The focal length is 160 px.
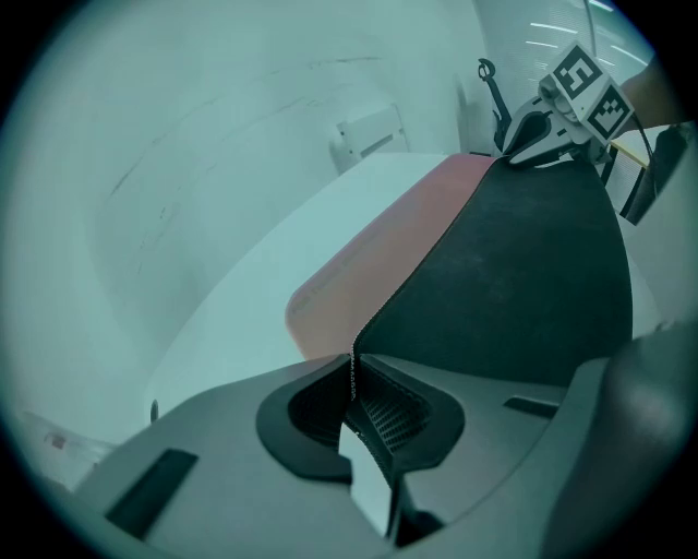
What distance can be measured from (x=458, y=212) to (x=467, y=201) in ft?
0.081

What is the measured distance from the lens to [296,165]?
0.406 meters

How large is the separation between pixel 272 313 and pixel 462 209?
247mm

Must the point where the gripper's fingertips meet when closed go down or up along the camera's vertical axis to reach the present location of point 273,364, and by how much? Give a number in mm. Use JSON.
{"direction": "down", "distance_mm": 31}

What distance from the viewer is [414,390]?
0.058 metres

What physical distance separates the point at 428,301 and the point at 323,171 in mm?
525

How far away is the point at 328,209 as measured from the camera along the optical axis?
26.1 centimetres

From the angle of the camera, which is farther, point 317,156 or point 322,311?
point 317,156

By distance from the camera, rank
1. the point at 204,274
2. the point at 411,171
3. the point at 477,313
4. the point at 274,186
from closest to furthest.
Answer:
the point at 477,313
the point at 411,171
the point at 204,274
the point at 274,186

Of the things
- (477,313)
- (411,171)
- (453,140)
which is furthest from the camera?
(453,140)

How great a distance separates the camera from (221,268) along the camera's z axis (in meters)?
0.369

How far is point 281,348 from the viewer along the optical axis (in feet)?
0.482

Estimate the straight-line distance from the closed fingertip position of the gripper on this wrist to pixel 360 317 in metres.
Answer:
0.029

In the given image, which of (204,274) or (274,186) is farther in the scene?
(274,186)

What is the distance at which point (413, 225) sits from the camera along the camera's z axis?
165 mm

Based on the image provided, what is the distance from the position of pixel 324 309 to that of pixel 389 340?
0.206ft

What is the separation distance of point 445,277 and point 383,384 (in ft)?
0.318

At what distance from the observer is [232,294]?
226mm

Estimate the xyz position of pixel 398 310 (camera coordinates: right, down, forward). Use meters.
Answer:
(0.038, 0.026, 0.125)

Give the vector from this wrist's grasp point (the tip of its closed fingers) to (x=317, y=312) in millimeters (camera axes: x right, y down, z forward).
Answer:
(-38, -21, 36)

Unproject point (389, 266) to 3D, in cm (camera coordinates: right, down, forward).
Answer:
(3.5, -0.9, 14.6)

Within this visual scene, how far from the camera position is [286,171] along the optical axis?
396 millimetres

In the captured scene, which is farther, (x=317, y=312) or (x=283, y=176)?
(x=283, y=176)

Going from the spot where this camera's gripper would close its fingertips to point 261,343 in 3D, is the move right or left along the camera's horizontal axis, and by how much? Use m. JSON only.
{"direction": "left", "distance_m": 0.105}

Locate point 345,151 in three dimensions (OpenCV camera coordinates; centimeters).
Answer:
(-1.8, -41.3, 46.2)

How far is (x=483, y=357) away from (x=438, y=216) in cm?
14.2

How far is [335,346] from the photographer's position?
12.3 centimetres
